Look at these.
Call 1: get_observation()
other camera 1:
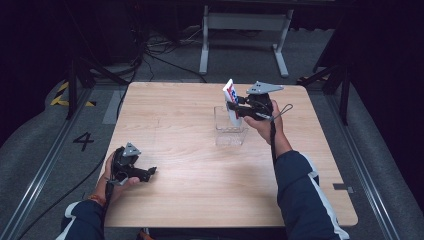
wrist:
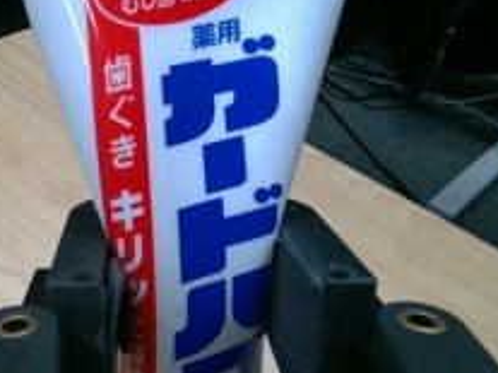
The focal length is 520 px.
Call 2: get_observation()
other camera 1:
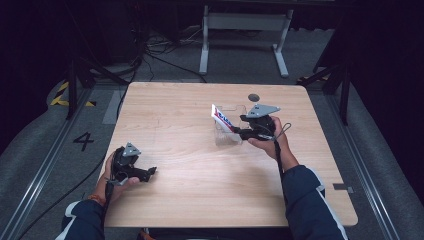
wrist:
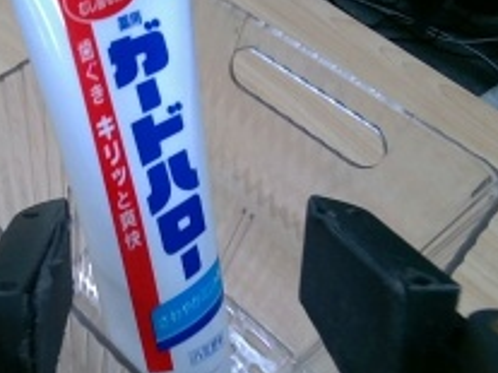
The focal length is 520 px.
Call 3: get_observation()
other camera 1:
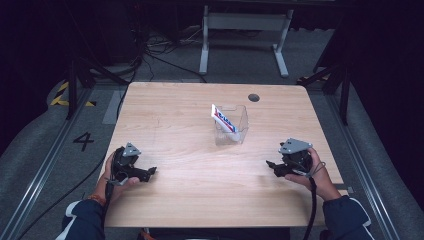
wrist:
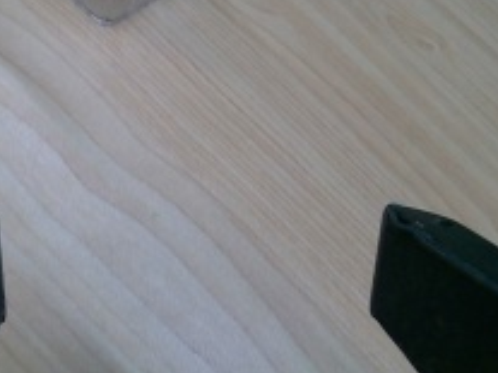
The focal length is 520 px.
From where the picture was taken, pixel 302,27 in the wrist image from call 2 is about 380 millimetres away.
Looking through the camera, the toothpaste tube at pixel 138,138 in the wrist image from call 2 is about 128 millimetres away.
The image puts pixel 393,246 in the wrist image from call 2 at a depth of 85 millimetres.
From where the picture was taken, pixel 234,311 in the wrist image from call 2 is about 222 millimetres away.
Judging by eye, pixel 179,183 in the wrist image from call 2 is 138 millimetres from the camera.
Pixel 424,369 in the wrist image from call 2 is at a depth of 76 millimetres.
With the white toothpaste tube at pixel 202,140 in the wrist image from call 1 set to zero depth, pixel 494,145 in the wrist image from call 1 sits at 1555 millimetres.
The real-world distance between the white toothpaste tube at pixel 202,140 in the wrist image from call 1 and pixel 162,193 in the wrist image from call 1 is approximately 10 millimetres.
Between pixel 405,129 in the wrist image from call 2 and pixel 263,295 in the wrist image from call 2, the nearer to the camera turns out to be pixel 405,129 in the wrist image from call 2.
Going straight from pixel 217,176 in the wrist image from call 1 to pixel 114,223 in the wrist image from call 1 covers 17 millimetres.
